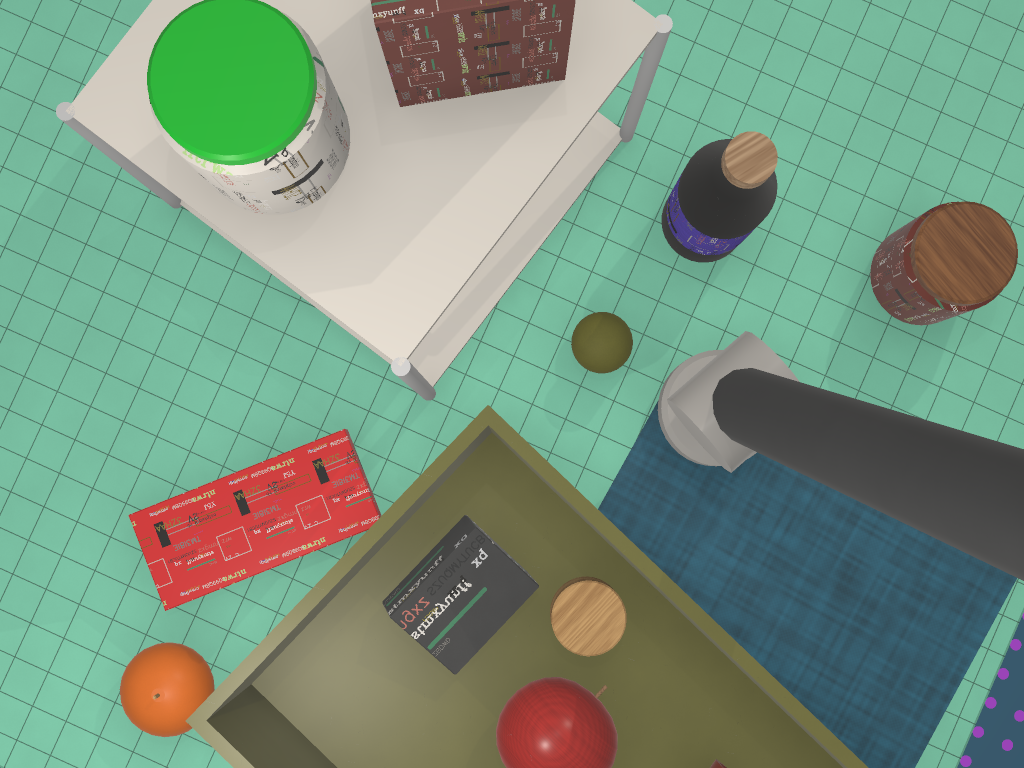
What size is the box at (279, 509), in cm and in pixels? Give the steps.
Physical size ≈ 16.2 cm
Endpoints: (147, 562), (365, 475)
Size in pixels = sqrt((365 - 147)^2 + (562 - 475)^2) = 235 px
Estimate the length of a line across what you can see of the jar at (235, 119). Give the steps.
Physical size ≈ 7.9 cm
Endpoints: (190, 165), (312, 42)
Size in pixels = sqrt((312 - 190)^2 + (165 - 42)^2) = 173 px
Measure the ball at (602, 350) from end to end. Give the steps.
Physical size ≈ 4.2 cm
Endpoints: (602, 312), (602, 373)
Size in pixels = 373 - 312 = 61 px
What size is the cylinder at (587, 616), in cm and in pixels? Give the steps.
Physical size ≈ 5.3 cm
Endpoints: (559, 588), (615, 644)
Size in pixels = sqrt((615 - 559)^2 + (644 - 588)^2) = 79 px
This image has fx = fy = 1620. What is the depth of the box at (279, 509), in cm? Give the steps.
Depth = focal length * physical size / size in pixels = 1620 * 16.2 / 235 = 111.7 cm
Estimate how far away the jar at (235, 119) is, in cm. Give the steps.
Depth = focal length * physical size / size in pixels = 1620 * 7.9 / 173 = 74.0 cm
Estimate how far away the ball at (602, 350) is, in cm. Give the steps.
Depth = focal length * physical size / size in pixels = 1620 * 4.2 / 61 = 111.5 cm
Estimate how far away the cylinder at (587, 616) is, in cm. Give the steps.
Depth = focal length * physical size / size in pixels = 1620 * 5.3 / 79 = 108.7 cm
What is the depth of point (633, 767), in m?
1.13
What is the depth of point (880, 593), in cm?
113.7
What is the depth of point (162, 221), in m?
1.15
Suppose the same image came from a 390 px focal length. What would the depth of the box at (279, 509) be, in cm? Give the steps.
Depth = focal length * physical size / size in pixels = 390 * 16.2 / 235 = 26.9 cm
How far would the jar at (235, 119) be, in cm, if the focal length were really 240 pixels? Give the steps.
Depth = focal length * physical size / size in pixels = 240 * 7.9 / 173 = 11.0 cm
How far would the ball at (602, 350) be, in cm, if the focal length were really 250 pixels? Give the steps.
Depth = focal length * physical size / size in pixels = 250 * 4.2 / 61 = 17.2 cm
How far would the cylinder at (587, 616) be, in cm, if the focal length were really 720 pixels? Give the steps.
Depth = focal length * physical size / size in pixels = 720 * 5.3 / 79 = 48.3 cm
